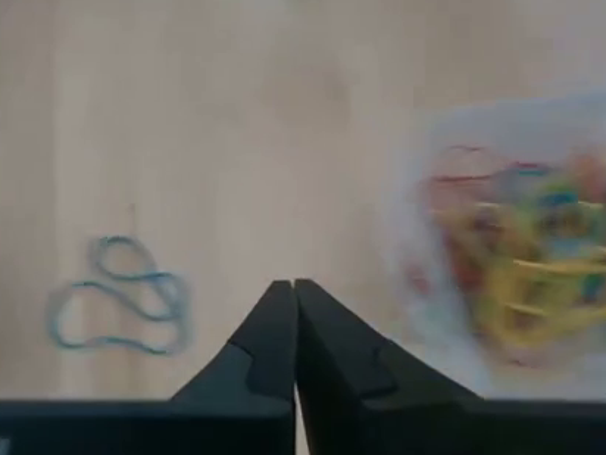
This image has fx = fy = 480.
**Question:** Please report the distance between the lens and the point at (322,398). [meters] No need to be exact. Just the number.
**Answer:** 0.08

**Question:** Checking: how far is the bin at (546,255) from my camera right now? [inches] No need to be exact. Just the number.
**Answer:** 12

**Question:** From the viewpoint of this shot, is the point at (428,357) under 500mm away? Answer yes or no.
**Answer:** Yes

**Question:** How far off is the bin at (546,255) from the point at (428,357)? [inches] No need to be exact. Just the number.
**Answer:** 4

